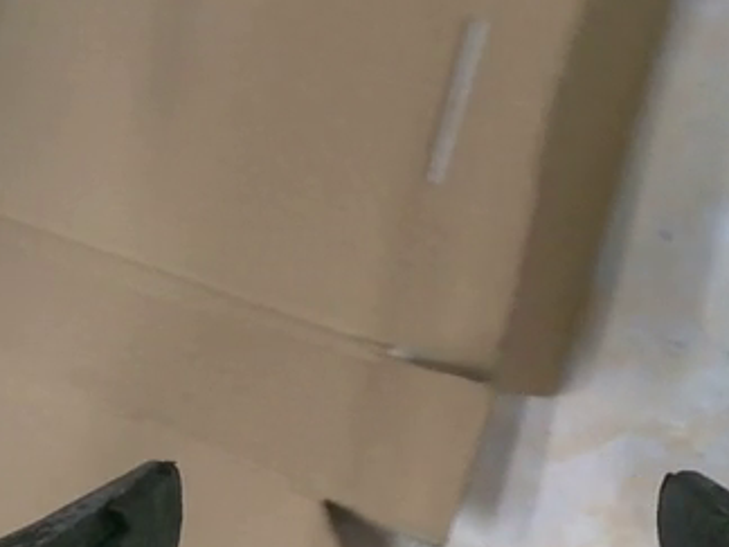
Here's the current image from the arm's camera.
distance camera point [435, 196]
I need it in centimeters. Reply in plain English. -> The camera sees point [435, 196] at a depth of 31.9 cm.
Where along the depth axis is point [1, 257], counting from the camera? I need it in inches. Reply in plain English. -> Relative to the camera, point [1, 257] sits at a depth of 17.0 in.
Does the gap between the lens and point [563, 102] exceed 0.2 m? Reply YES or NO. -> YES
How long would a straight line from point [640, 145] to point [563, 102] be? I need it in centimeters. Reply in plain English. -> distance from point [640, 145] to point [563, 102] is roughly 3.1 cm
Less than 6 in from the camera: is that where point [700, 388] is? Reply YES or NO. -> NO
